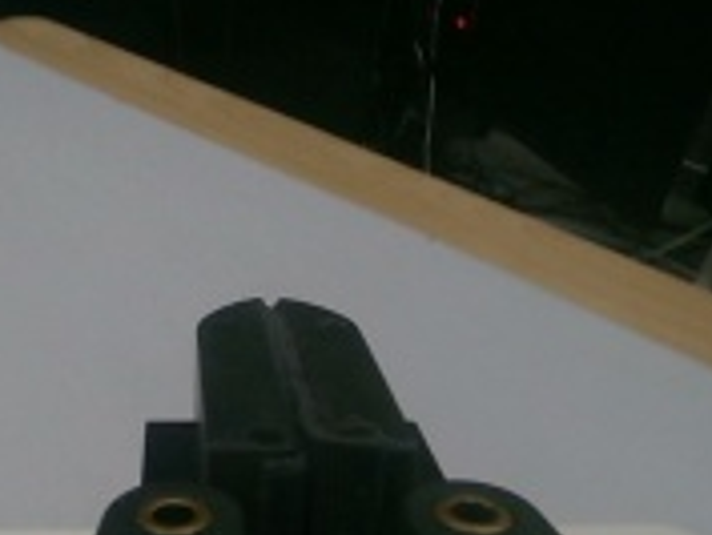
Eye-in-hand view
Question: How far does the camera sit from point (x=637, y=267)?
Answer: Point (x=637, y=267) lies at roughly 0.47 m from the camera.

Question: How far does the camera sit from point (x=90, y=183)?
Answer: Point (x=90, y=183) lies at roughly 0.40 m from the camera.

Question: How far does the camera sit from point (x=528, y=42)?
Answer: Point (x=528, y=42) lies at roughly 2.08 m from the camera.

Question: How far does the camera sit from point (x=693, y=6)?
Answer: Point (x=693, y=6) lies at roughly 1.83 m from the camera.

